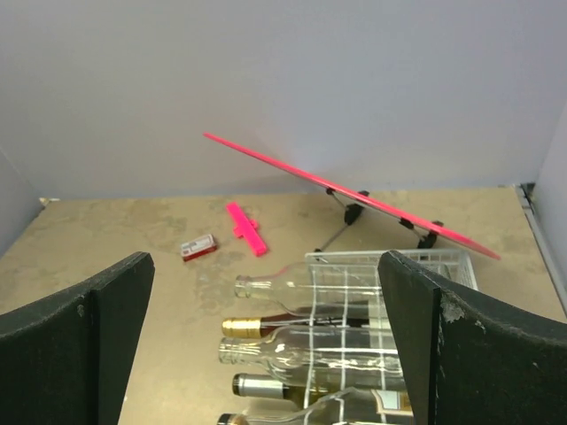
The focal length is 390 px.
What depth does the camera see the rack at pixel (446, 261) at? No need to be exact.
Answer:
Around 49 centimeters.
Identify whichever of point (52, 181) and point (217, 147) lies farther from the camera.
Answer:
Point (52, 181).
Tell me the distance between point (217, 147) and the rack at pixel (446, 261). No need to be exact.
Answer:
Around 51 centimeters.
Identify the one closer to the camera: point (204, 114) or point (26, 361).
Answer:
Point (26, 361).
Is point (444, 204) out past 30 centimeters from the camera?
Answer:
Yep.
